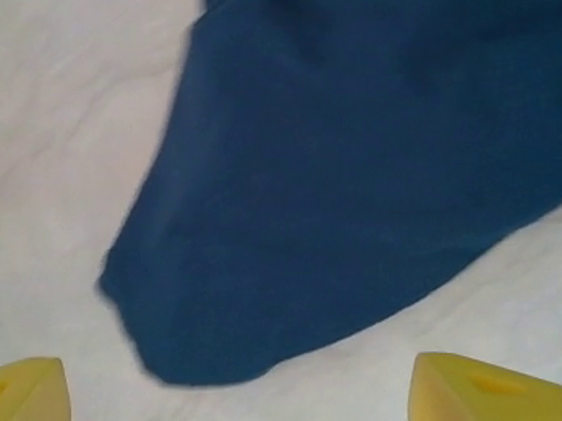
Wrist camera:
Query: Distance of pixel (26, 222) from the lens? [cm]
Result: 51.3 centimeters
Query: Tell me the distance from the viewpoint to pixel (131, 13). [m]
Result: 0.421 meters
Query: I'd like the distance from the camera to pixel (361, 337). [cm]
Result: 32.5 centimeters
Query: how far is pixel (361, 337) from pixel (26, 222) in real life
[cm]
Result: 31.6 centimeters
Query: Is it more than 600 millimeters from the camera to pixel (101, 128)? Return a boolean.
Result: false
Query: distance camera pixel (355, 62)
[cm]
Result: 26.0 centimeters
